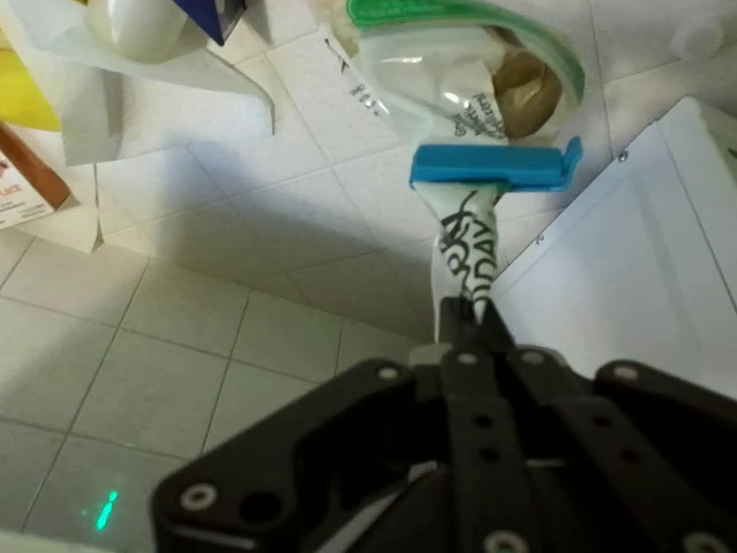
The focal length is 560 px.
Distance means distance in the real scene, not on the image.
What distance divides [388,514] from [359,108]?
38.9cm

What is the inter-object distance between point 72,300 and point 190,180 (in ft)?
0.550

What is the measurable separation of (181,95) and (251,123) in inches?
2.23

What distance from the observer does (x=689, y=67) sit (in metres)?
0.389

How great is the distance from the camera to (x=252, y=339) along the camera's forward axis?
58.8 centimetres

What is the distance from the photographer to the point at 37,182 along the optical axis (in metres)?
0.499

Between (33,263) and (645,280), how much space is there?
53.6 cm

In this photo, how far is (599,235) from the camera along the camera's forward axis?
422 mm

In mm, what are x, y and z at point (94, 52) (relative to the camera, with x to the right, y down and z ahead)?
(-171, -140, 350)

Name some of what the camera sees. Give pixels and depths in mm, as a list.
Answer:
- blue clip (493, 166): 171 mm

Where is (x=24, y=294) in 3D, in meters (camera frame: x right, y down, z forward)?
(-0.323, 0.017, 0.524)

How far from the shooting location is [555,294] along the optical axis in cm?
45.0

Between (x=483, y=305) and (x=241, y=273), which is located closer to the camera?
(x=483, y=305)

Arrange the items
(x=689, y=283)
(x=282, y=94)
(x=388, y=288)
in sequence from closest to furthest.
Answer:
1. (x=689, y=283)
2. (x=282, y=94)
3. (x=388, y=288)

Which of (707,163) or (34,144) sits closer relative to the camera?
(707,163)

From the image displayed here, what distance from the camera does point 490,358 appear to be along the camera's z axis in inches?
5.24

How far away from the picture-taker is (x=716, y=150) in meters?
0.343

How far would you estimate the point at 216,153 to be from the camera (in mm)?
483
